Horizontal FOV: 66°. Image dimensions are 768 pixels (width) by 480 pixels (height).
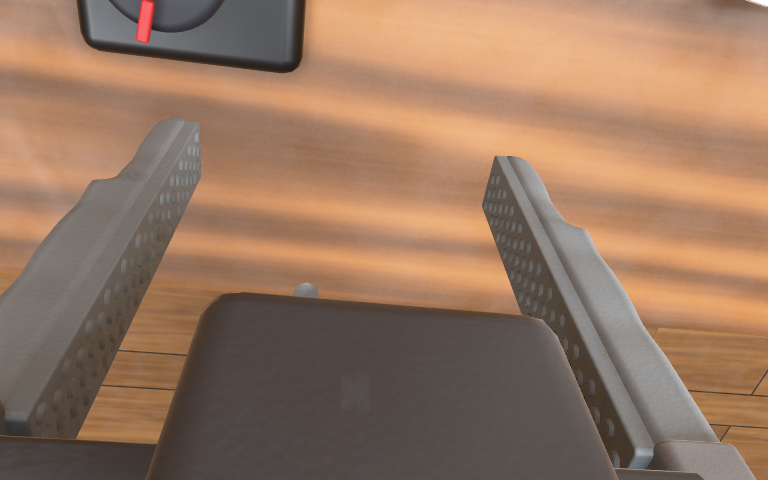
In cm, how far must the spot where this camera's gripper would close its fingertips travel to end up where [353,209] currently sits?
12.8

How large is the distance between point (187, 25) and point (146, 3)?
14mm

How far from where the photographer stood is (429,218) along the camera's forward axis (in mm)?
299

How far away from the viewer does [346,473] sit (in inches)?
1.44

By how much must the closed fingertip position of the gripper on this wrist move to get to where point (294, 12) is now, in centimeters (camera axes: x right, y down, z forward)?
(-2.5, -7.0, 6.8)

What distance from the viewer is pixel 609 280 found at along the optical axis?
0.389ft

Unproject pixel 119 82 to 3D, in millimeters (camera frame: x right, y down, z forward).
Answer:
(-114, -68, 255)

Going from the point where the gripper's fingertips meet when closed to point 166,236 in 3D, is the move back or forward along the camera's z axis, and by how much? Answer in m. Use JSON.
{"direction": "back", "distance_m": 0.035}

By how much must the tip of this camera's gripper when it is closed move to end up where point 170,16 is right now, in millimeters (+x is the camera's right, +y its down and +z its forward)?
(-61, -53, 29)

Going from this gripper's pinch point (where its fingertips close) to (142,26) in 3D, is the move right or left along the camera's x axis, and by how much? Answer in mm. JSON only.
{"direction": "left", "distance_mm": 69}

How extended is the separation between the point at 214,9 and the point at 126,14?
29mm

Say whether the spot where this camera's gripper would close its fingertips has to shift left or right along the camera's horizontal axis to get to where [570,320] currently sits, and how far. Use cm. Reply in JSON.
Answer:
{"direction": "right", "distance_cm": 4.4}

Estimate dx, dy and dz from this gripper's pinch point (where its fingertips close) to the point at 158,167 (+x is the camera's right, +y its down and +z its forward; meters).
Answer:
(-0.041, 0.005, -0.034)

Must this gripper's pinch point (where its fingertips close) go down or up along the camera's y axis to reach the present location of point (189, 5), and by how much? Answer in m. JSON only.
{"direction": "up", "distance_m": 0.056}

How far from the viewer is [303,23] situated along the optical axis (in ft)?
0.795

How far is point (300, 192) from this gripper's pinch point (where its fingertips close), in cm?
12.5

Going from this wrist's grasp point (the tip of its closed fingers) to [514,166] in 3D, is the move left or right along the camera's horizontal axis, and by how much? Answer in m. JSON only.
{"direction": "right", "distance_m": 0.046}

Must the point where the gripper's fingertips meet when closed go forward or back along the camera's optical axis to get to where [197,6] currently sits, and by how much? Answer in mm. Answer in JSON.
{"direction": "forward", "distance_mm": 28}

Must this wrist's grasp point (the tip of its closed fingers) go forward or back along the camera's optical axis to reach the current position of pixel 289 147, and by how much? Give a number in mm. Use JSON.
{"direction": "forward", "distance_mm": 108}
